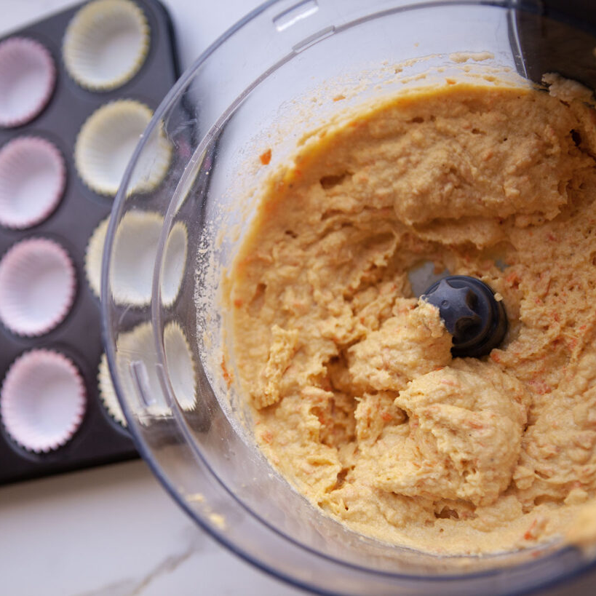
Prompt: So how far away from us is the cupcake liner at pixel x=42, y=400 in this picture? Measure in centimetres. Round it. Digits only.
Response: 61

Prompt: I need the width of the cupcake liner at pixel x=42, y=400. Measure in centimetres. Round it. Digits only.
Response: 7

